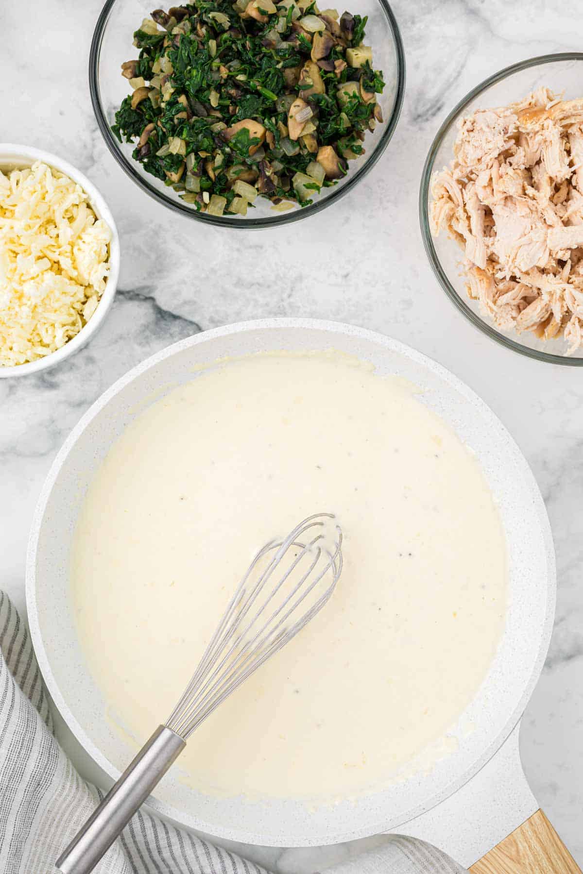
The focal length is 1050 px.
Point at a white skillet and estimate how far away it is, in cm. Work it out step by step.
Position in the image: (499, 703)
Opposite edges: (84, 415), (534, 799)
Size in pixels = sqrt((534 - 84)^2 + (799 - 415)^2) = 592 px
Real size ≈ 33.2 cm
Depth = focal length * real size / size in pixels = 1050 * 33.2 / 592 = 58.9 cm
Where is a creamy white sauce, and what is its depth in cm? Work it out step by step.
Position in the image: (257, 496)
Opposite edges: (177, 388), (411, 759)
Size in pixels = sqrt((411 - 177)^2 + (759 - 388)^2) = 439 px
Real size ≈ 25.2 cm
Depth = focal length * real size / size in pixels = 1050 * 25.2 / 439 = 60.3 cm
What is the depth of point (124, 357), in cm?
63.0
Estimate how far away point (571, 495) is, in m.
0.63
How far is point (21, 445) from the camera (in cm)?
63.1
